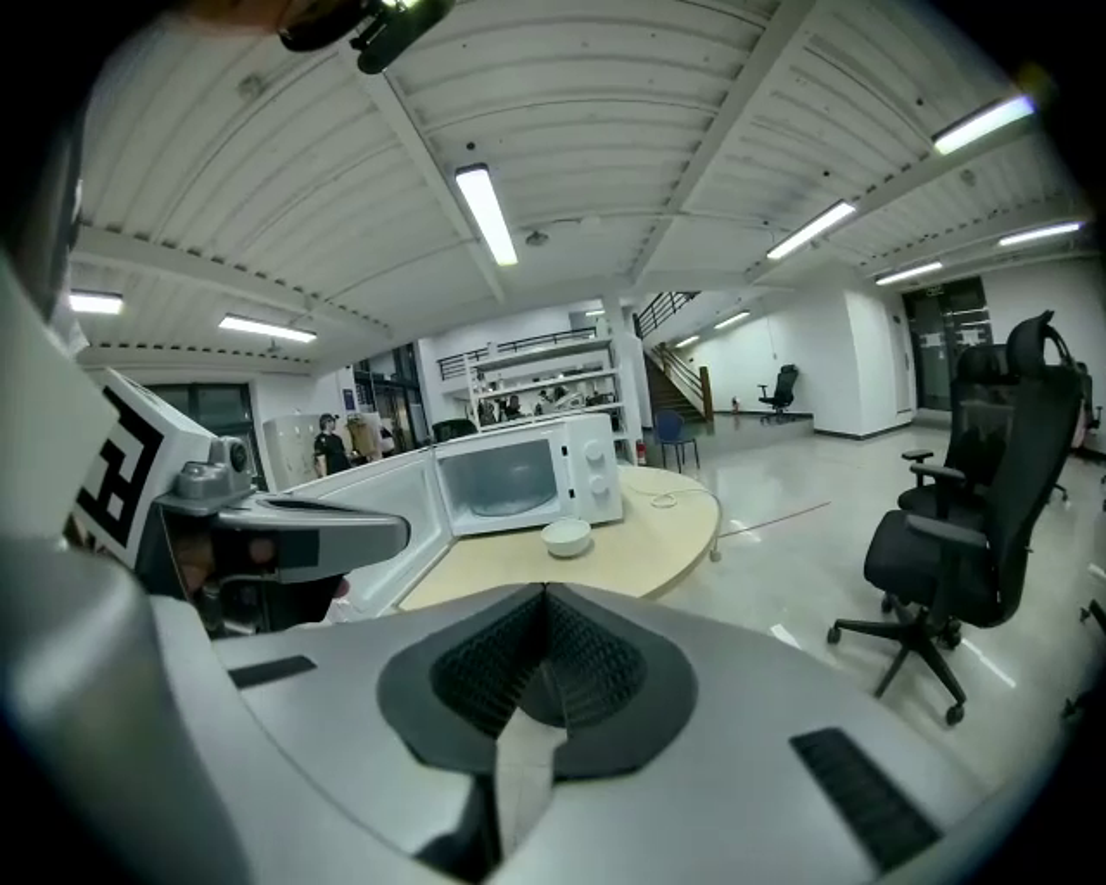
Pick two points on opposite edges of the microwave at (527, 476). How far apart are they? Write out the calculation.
Actual span ≈ 24.1 cm
Edge pixels: (521, 427), (534, 525)
Apparent span = sqrt((534 - 521)^2 + (525 - 427)^2) = 99 px
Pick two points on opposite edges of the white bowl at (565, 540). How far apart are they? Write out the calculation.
Actual span ≈ 9.2 cm
Edge pixels: (543, 538), (590, 538)
Apparent span = 590 - 543 = 47 px
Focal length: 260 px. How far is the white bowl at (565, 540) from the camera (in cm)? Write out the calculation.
Depth = focal length * actual span / apparent span = 260 * 9.2 / 47 = 50.9 cm
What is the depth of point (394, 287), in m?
2.62
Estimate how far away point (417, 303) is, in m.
3.17
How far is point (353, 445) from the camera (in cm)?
454.2
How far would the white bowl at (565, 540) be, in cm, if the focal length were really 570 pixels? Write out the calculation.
Depth = focal length * actual span / apparent span = 570 * 9.2 / 47 = 111.6 cm
